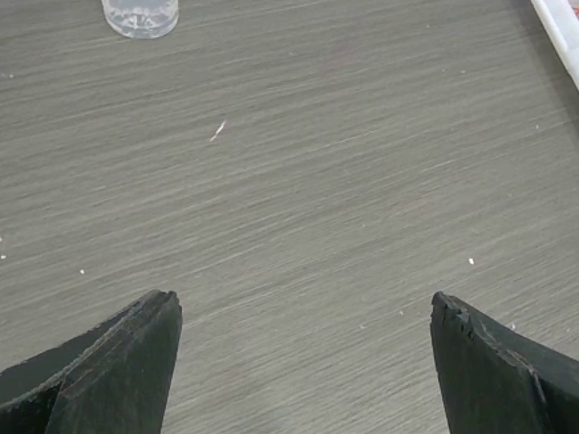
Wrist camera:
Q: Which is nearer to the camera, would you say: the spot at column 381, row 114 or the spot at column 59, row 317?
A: Weighing the spot at column 381, row 114 against the spot at column 59, row 317 for camera distance, the nearer is the spot at column 59, row 317.
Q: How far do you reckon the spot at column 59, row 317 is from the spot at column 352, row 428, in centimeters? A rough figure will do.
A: The spot at column 59, row 317 and the spot at column 352, row 428 are 22 cm apart.
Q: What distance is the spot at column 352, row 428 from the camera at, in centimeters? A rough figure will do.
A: Seen from the camera, the spot at column 352, row 428 lies at a depth of 36 cm.
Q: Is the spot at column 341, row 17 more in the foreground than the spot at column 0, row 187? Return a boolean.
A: False
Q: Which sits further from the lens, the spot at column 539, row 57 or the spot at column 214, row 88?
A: Looking at the spot at column 214, row 88 and the spot at column 539, row 57, the one further back is the spot at column 539, row 57.
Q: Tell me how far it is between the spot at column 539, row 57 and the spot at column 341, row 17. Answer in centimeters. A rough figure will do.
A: Taking depth into account, the spot at column 539, row 57 and the spot at column 341, row 17 are 21 cm apart.
